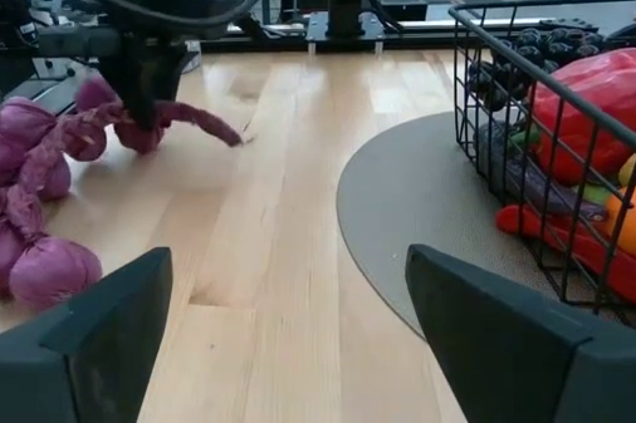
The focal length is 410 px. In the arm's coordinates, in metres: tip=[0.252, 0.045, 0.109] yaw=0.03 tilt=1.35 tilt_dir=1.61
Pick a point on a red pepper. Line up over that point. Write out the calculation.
Red pepper: pixel (614, 78)
Going straight down, the gripper lands: below the picture
Error right in the picture ~ 0.207 m
Error up in the picture ~ 0.167 m
Picture right, in the arm's axes = (cos(yaw), sin(yaw)) = (cos(0.03), sin(0.03)) = (1.000, 0.030)
Picture up, in the arm's axes = (-sin(yaw), cos(yaw)) = (-0.030, 1.000)
Move = error right * picture right + error up * picture up = 0.207 * (1.000, 0.030) + 0.167 * (-0.030, 1.000) = (0.202, 0.173) m
Target = tip + move = (0.252, 0.045) + (0.202, 0.173) = (0.454, 0.218) m
Distance to move = sqrt(0.202**2 + 0.173**2) = 0.266 m
Already lined up (within 0.02 m)? 0.266 >= 0.02, so no
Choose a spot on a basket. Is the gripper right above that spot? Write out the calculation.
Basket: pixel (625, 291)
Going straight down, the gripper lands: below the picture
Error right in the picture ~ 0.187 m
Error up in the picture ~ 0.078 m
Picture right, in the arm's axes = (cos(yaw), sin(yaw)) = (cos(0.03), sin(0.03)) = (1.000, 0.030)
Picture up, in the arm's axes = (-sin(yaw), cos(yaw)) = (-0.030, 1.000)
Move = error right * picture right + error up * picture up = 0.187 * (1.000, 0.030) + 0.078 * (-0.030, 1.000) = (0.185, 0.084) m
Target = tip + move = (0.252, 0.045) + (0.185, 0.084) = (0.437, 0.129) m
Distance to move = sqrt(0.185**2 + 0.084**2) = 0.203 m
Lined up (within 0.02 m)? 0.203 >= 0.02, so no
